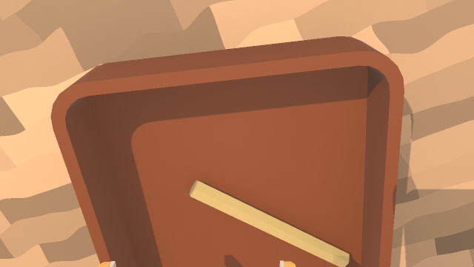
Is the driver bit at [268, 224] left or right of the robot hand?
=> right
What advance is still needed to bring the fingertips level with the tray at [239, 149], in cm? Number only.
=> 4.2
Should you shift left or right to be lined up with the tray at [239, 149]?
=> right
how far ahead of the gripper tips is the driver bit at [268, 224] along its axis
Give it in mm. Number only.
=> 36
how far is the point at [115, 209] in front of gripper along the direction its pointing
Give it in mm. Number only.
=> 37
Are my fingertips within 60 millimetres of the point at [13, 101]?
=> no
